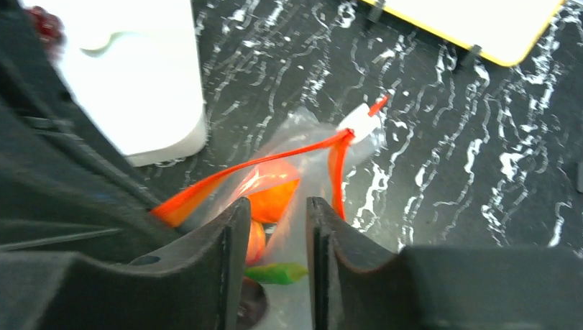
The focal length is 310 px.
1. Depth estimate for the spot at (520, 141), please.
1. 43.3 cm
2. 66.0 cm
1.
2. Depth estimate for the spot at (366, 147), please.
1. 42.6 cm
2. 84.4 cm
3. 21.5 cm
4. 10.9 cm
1.
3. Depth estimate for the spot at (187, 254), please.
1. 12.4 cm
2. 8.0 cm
2.
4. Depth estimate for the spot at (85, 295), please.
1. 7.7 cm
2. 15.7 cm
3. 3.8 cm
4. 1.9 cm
3.
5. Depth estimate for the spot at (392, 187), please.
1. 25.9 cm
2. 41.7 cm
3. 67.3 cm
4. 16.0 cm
2.
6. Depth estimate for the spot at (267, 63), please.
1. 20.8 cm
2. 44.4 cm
2.
